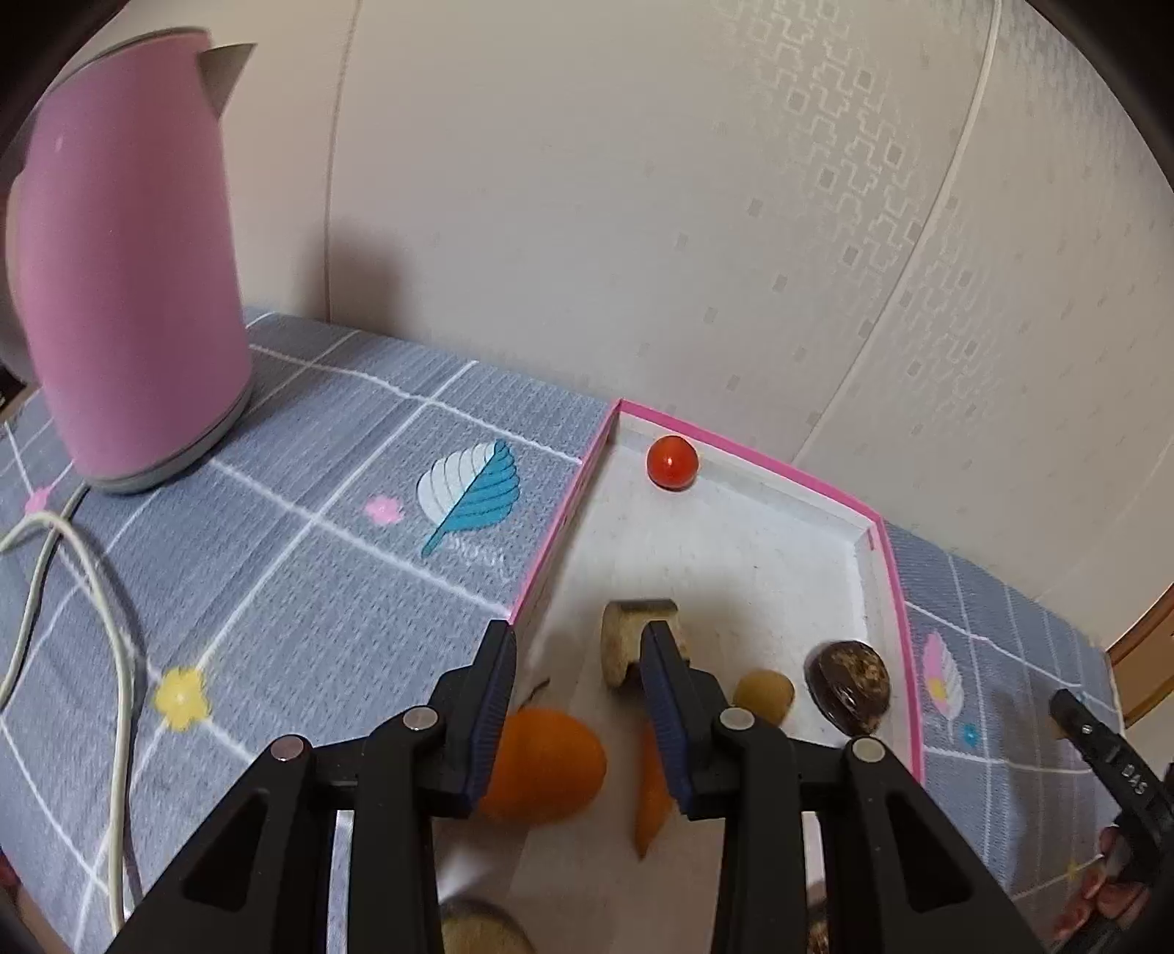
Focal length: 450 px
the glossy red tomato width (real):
2.9 cm
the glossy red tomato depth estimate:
23.6 cm
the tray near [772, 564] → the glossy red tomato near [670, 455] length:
8.2 cm
